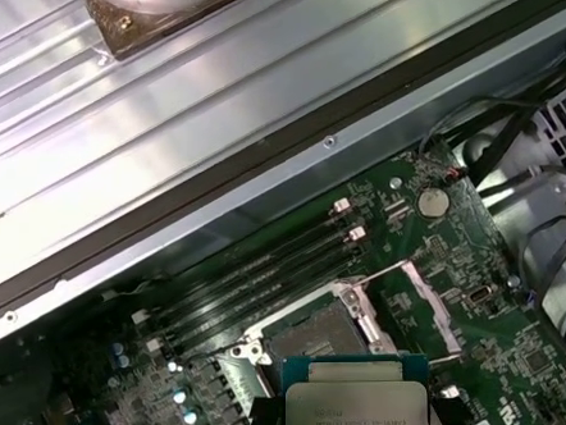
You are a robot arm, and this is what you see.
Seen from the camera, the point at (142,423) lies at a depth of 13 in.
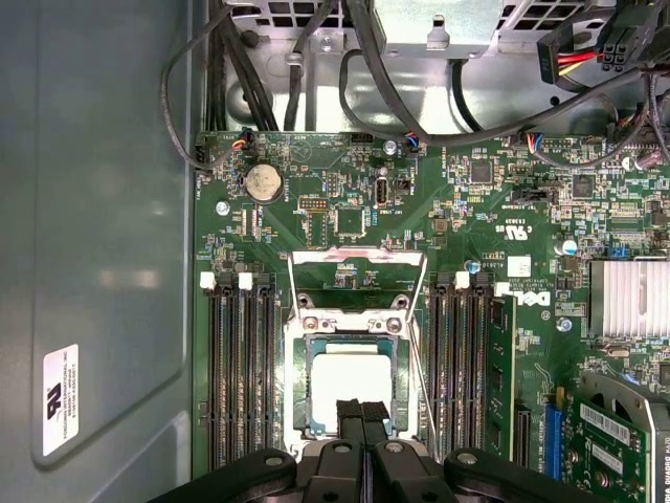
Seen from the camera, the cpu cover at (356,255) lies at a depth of 9 in.
